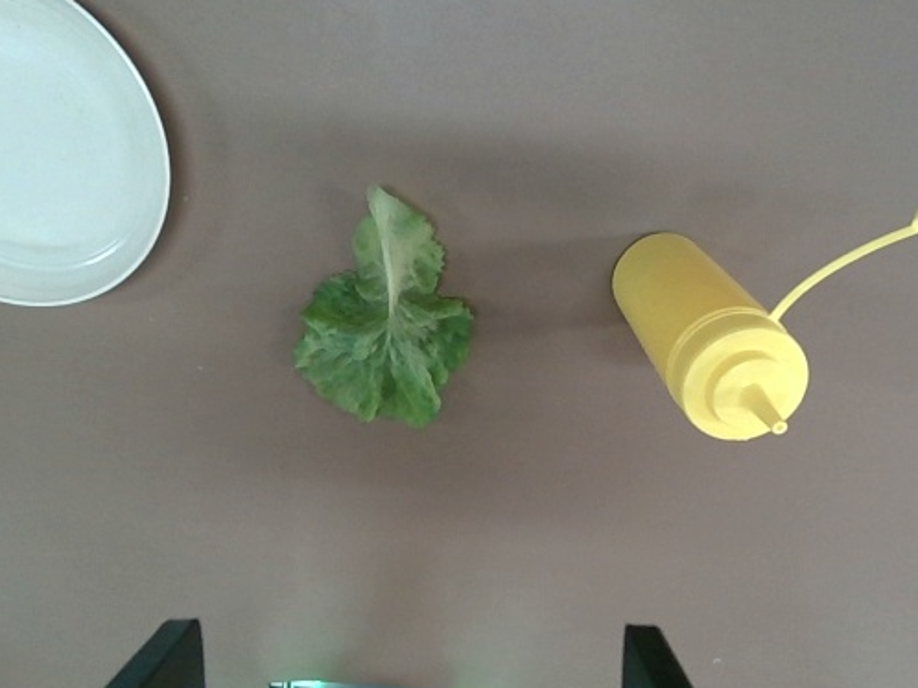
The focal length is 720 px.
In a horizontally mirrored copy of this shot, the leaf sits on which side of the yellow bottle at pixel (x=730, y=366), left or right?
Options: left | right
right
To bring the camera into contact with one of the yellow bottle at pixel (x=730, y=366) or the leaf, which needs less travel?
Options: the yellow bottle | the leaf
the yellow bottle
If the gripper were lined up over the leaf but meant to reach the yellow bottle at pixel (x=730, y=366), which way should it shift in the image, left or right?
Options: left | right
right
